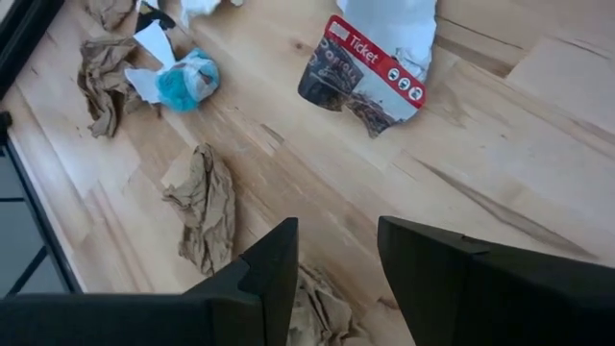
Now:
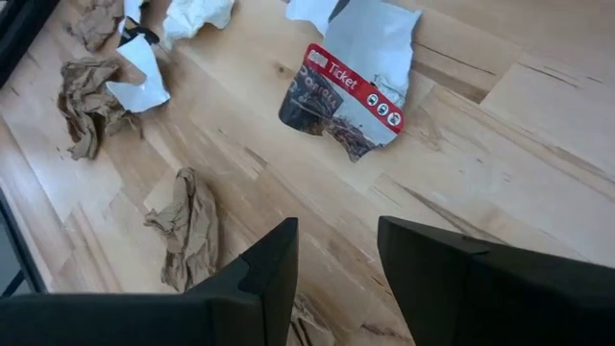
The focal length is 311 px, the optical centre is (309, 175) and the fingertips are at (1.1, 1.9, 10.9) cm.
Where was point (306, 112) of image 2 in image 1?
[326, 86]
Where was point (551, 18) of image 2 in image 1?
out of view
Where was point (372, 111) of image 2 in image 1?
[393, 86]
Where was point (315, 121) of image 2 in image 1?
[334, 96]
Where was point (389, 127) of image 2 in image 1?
[410, 102]
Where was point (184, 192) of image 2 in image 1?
[201, 168]
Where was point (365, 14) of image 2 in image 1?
out of view
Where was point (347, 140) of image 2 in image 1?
[366, 116]
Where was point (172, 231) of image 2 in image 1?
[189, 206]
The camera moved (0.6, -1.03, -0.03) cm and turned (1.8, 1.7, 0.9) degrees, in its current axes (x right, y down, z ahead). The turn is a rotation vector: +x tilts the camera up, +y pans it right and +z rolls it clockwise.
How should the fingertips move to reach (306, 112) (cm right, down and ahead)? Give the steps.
In image 1: (326, 86)
Lens distortion: small
Corrected for the turn = (326, 86) rotated by (-1.8, -1.7, -0.9) degrees = (315, 96)
Parallax in y = 96 - 112 = -16 px
Pixels from centre = 96 - 175 = -79 px
Depth = (focal length * move down - pixels from centre * move ahead) / parallax = (311 * (-1.03) - (-79) * (-0.03)) / (-16) = (-320.33 - 2.37) / (-16) = -322.7 / (-16) = 20.2 cm
Right of the camera = (x - centre x) * depth / focal length = (306 - 309) * 20.2 / 311 = -0.2 cm
Down from the camera = (y - centre y) * depth / focal length = (112 - 175) * 20.2 / 311 = -4.1 cm
Offset = (right, down, depth) - fingertips = (-0.2, -4.1, 20.2) - (1.1, 1.9, 10.9) = (-1.3, -6.0, 9.3) cm
If I closed now, would that point be between the fingertips? no
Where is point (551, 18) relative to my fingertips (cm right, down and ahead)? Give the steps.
In image 1: out of view, so can't triangulate
Estimated depth ≈ 19.1 cm
Right of the camera = (x - centre x) * depth / focal length = (551 - 309) * 19.1 / 311 = 14.9 cm
Down from the camera = (y - centre y) * depth / focal length = (18 - 175) * 19.1 / 311 = -9.6 cm
Offset = (right, down, depth) - fingertips = (14.9, -9.6, 19.1) - (1.1, 1.9, 10.9) = (13.8, -11.5, 8.2) cm
If I closed now, would that point be between the fingertips? no
